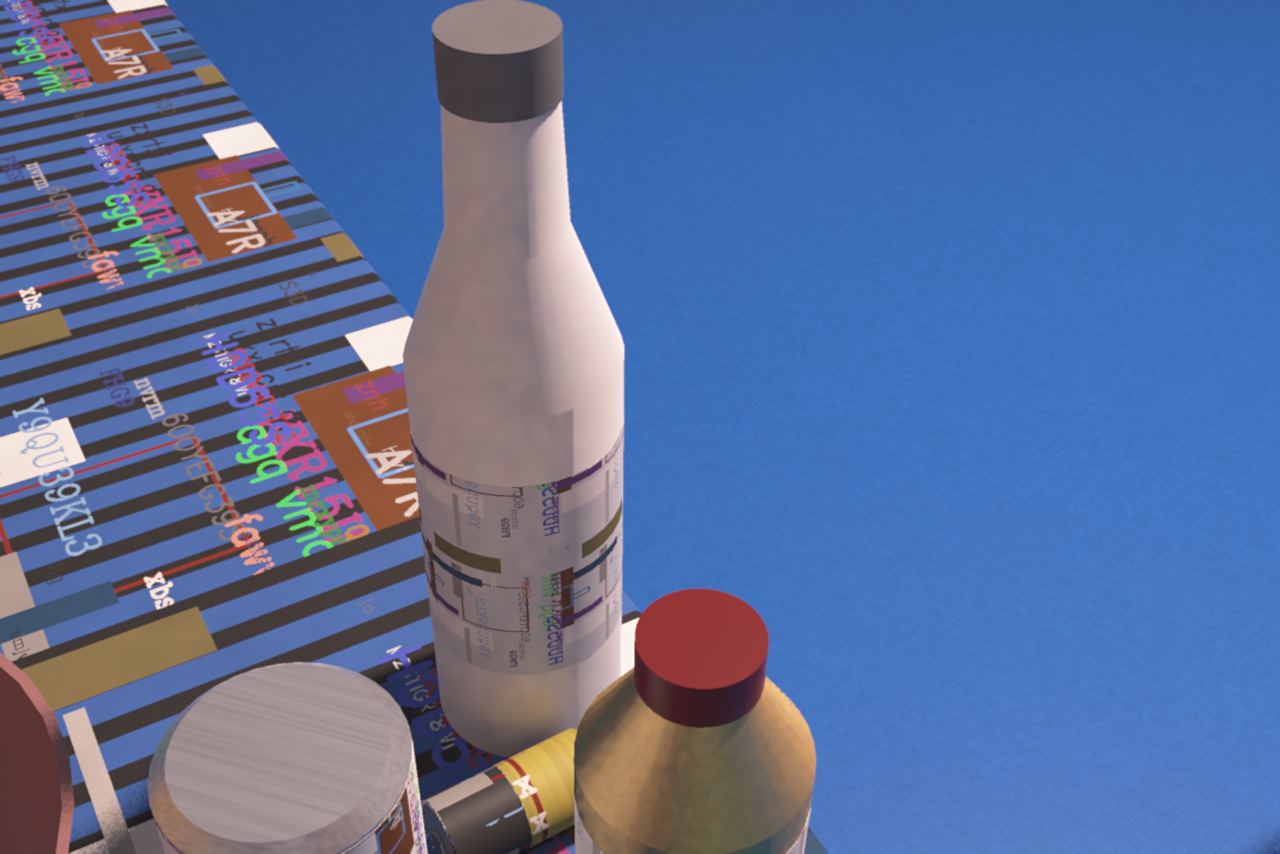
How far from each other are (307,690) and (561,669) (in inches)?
5.45

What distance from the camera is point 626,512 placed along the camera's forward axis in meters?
1.645

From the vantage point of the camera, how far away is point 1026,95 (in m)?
2.469

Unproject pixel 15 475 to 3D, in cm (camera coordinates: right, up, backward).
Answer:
(-24.1, -1.9, -55.9)

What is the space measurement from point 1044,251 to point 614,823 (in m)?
1.883

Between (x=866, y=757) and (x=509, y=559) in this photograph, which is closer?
(x=509, y=559)

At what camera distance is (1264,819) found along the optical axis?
1.336 m

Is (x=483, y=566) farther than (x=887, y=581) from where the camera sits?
No

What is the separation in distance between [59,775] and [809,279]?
5.608ft

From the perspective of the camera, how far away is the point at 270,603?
1.668ft

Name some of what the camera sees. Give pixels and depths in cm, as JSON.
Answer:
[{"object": "battery", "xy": [507, 802], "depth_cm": 41.6}]

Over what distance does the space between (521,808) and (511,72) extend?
0.210 metres

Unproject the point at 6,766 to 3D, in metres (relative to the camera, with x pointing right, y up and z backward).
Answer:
(-0.181, -0.097, -0.414)

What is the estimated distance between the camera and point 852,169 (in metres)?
2.263

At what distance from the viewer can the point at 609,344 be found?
38.3cm

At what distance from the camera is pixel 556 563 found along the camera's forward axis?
0.406 m

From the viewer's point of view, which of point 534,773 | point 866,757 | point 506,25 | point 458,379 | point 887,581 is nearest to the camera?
point 506,25

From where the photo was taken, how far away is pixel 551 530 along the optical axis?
0.398 meters
